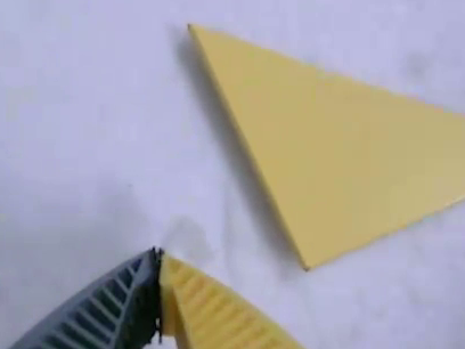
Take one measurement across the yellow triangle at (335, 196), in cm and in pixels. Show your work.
True size ≈ 4.7 cm
Endpoints: (312, 265), (372, 87)
Size in the image = √((372 - 312)² + (265 - 87)²) = 188 px
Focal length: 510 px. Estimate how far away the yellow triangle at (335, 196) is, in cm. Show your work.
Depth = focal length × true size / size in the image = 510 × 4.7 / 188 = 12.8 cm
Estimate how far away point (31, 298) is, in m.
0.142
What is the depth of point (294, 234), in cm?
12.9
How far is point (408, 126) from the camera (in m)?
0.129
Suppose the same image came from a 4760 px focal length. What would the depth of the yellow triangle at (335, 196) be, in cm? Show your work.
Depth = focal length × true size / size in the image = 4760 × 4.7 / 188 = 119.0 cm
